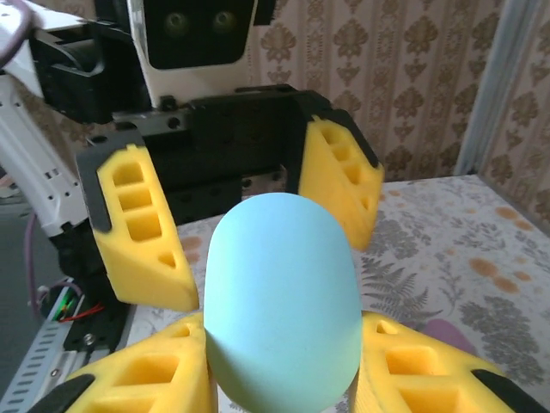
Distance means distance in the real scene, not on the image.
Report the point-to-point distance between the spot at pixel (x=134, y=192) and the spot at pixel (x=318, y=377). 8.8 centimetres.
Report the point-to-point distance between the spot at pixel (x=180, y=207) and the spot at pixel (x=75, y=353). 39.6 centimetres.
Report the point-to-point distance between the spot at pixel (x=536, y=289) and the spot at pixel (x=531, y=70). 43.0 centimetres.
